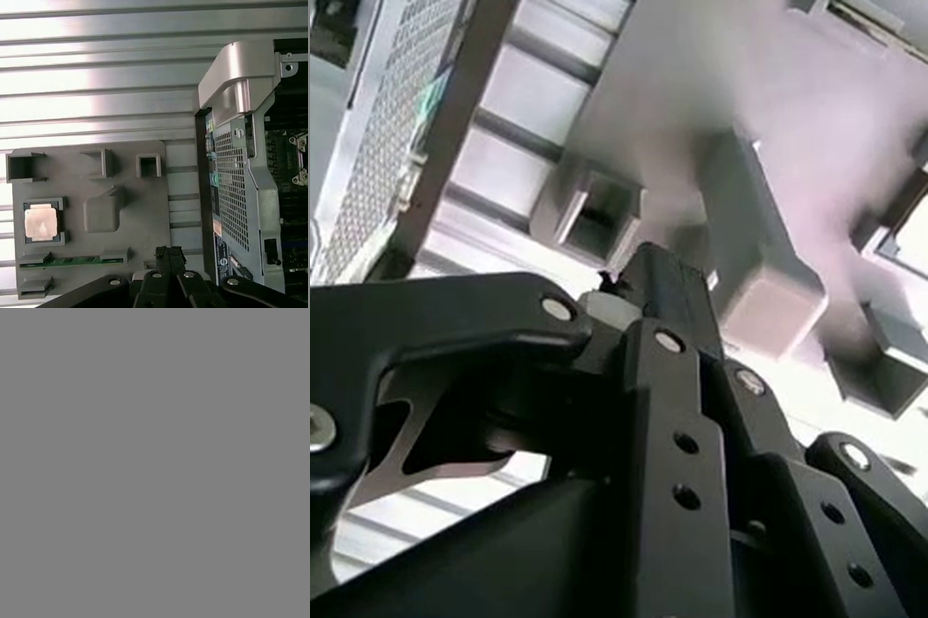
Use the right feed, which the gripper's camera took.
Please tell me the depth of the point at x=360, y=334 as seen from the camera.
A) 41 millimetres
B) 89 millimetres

B

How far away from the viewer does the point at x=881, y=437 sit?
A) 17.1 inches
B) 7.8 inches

A

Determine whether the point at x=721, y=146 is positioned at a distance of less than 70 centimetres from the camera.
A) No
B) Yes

B

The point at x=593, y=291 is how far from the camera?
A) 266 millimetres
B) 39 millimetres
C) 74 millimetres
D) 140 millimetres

D

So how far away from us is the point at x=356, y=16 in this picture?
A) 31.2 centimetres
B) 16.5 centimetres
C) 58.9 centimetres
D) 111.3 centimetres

B

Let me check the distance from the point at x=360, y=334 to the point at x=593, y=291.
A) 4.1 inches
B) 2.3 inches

B

